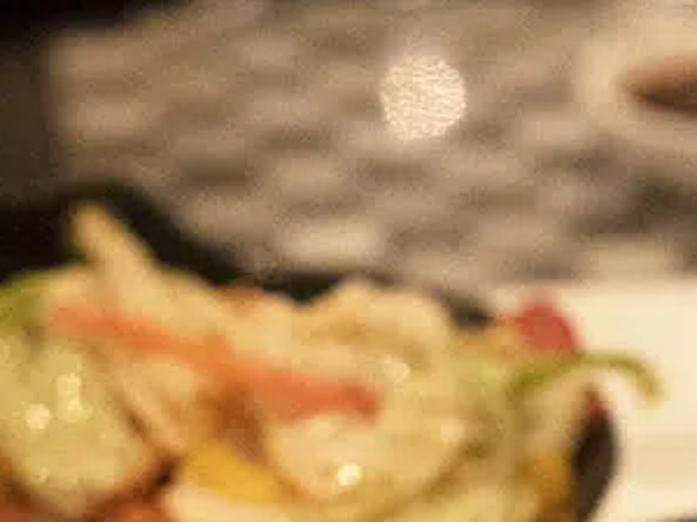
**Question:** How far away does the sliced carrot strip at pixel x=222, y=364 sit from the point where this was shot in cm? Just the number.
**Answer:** 48.0

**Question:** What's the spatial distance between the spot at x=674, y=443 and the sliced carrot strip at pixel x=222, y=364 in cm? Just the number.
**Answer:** 8.0

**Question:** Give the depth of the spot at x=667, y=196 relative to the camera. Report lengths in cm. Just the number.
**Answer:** 63.8

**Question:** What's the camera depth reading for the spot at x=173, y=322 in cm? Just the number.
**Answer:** 48.8

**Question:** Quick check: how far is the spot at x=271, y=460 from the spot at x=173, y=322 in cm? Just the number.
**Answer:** 2.9

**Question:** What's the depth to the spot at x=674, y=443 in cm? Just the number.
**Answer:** 51.9

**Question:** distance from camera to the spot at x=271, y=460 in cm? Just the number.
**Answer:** 47.8

